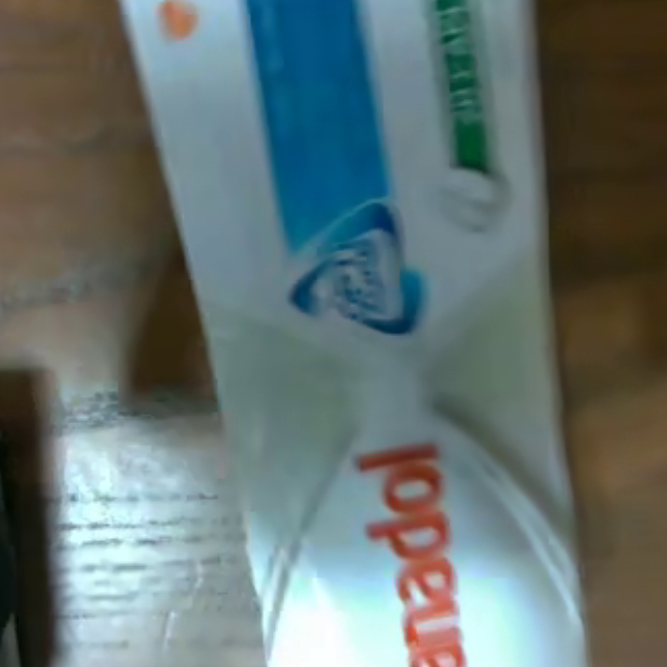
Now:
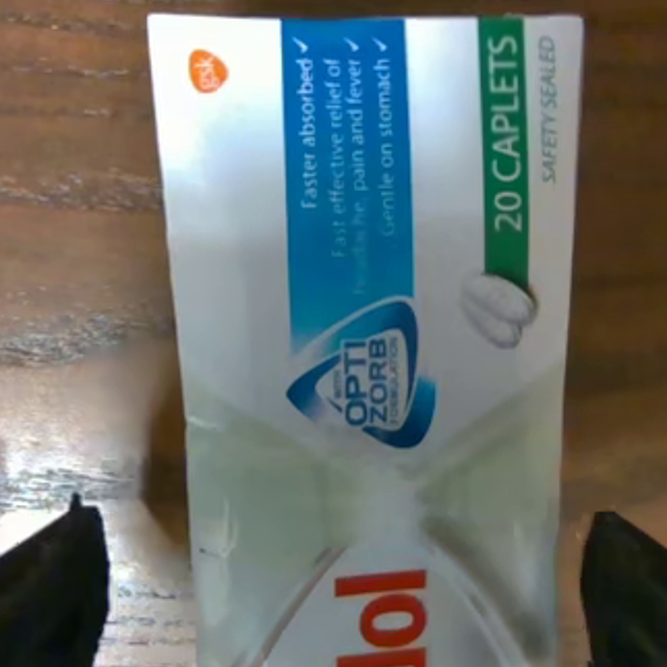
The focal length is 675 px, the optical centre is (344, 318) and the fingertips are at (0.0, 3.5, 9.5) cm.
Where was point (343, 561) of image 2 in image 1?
[359, 441]
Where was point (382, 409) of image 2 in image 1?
[374, 302]
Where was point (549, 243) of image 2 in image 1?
[510, 131]
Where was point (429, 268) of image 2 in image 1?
[403, 170]
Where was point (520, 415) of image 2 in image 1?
[504, 292]
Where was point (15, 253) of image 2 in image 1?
[42, 202]
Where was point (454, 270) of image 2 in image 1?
[425, 169]
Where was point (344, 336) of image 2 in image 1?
[332, 241]
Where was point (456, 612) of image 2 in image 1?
[469, 476]
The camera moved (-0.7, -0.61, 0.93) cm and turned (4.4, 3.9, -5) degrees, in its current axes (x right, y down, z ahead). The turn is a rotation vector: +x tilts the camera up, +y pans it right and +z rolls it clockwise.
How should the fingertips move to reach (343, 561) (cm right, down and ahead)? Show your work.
In image 1: (359, 441)
Lens distortion: small
Corrected for the turn = (359, 441) rotated by (-4.4, -3.9, 5) degrees = (300, 494)
Shift in y = 494 − 561 = -67 px
Pixels from centre = 494 − 318 = 176 px
Depth = (focal length × move down − pixels from centre × move ahead) ÷ shift = (675 × (-0.61) − 176 × 0.93) ÷ (-67) = (-411.75 − 163.68) ÷ (-67) = -575.43 ÷ (-67) = 8.6 cm
Right of the camera = (x − centre x) × depth ÷ focal length = (343 − 344) × 8.6 ÷ 675 = 0.0 cm
Down from the camera = (y − centre y) × depth ÷ focal length = (561 − 318) × 8.6 ÷ 675 = 3.1 cm
Offset = (right, down, depth) − fingertips = (0.0, 3.1, 8.6) − (0.0, 3.5, 9.5) = (0.0, -0.4, -0.9) cm
If I closed now, would that point be between the fingertips? yes
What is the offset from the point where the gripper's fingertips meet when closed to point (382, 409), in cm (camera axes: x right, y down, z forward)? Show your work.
In image 1: (374, 302)
Lens distortion: small
Corrected for the turn = (374, 302) rotated by (-4.4, -3.9, 5) degrees = (327, 354)
Shift in x = 327 − 382 = -55 px
Pixels from centre = 327 − 344 = -17 px
Depth = (focal length × move right − pixels from centre × move ahead) ÷ shift = (675 × (-0.7) − (-17) × 0.93) ÷ (-55) = (-472.5 − (-15.81)) ÷ (-55) = -456.69 ÷ (-55) = 8.3 cm
Right of the camera = (x − centre x) × depth ÷ focal length = (382 − 344) × 8.3 ÷ 675 = 0.5 cm
Down from the camera = (y − centre y) × depth ÷ focal length = (409 − 318) × 8.3 ÷ 675 = 1.1 cm
Offset = (right, down, depth) − fingertips = (0.5, 1.1, 8.3) − (0.0, 3.5, 9.5) = (0.5, -2.4, -1.2) cm
If I closed now, would that point be between the fingertips? no
